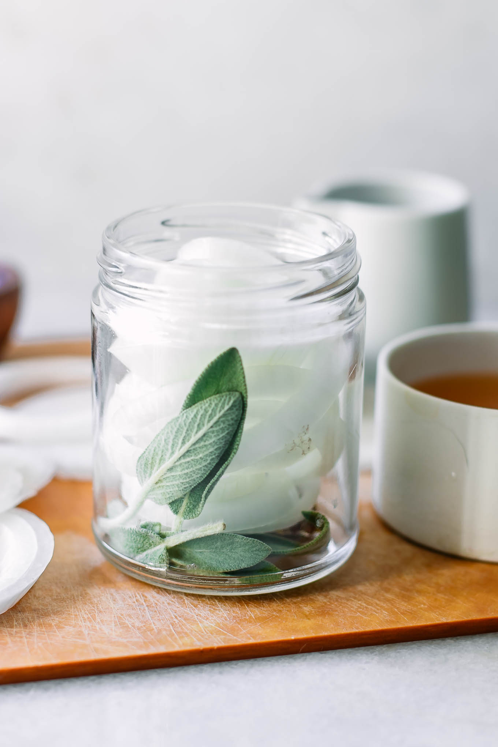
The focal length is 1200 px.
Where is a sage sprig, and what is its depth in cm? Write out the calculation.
Position in the image: (194, 443)
Edge pixels: (107, 530), (240, 359)
Apparent size = sqrt((240 - 107)^2 + (530 - 359)^2) = 217 px
Actual size ≈ 5.3 cm
Distance = focal length * actual size / apparent size = 1200 * 5.3 / 217 = 29.3 cm
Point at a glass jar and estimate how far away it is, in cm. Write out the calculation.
Position in the image: (226, 396)
Edge pixels: (223, 593), (229, 204)
Apparent size = sqrt((229 - 223)^2 + (593 - 204)^2) = 389 px
Actual size ≈ 9.9 cm
Distance = focal length * actual size / apparent size = 1200 * 9.9 / 389 = 30.5 cm
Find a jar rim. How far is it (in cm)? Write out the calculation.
Position in the image: (286, 217)
Edge pixels: (103, 233), (354, 235)
Apparent size = sqrt((354 - 103)^2 + (235 - 233)^2) = 251 px
Actual size ≈ 7.0 cm
Distance = focal length * actual size / apparent size = 1200 * 7.0 / 251 = 33.5 cm
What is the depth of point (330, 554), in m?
0.325
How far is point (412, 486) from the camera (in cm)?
33.9
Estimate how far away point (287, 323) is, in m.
0.302
